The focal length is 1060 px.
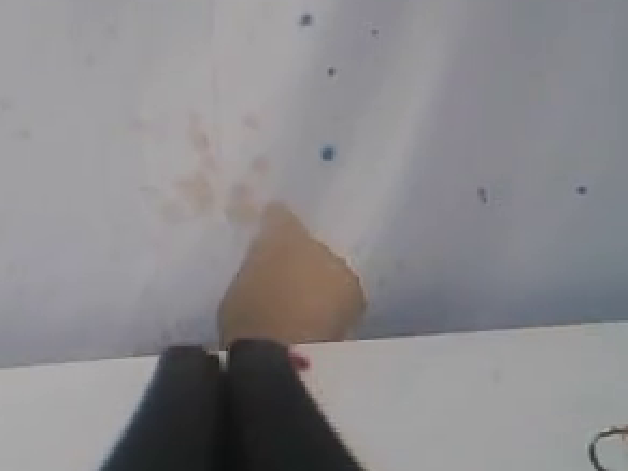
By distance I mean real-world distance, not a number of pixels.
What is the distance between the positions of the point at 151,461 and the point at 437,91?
2.365 ft

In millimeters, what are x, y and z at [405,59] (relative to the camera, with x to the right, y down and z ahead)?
(67, -129, 778)

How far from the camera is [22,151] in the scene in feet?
2.564

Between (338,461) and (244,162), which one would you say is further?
(244,162)

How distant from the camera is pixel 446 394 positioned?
29.43 inches

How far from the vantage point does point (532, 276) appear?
34.29 inches

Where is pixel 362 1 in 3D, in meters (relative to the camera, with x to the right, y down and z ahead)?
(0.035, -0.168, 0.754)

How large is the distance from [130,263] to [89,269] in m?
0.033

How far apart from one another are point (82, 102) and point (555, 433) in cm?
39.4

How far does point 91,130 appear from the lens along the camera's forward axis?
2.557 ft

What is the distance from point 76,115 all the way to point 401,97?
24.3 cm

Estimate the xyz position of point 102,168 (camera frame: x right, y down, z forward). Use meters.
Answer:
(-0.161, -0.050, 0.795)

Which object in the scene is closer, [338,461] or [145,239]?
[338,461]

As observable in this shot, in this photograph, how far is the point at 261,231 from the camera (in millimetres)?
831

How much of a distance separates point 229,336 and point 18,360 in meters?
0.174

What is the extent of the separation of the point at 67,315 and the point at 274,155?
0.704ft

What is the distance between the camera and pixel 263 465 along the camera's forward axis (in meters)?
0.091

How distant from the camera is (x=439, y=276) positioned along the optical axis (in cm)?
86.3

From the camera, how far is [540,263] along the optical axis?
0.867 meters

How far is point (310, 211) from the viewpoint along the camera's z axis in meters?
0.827
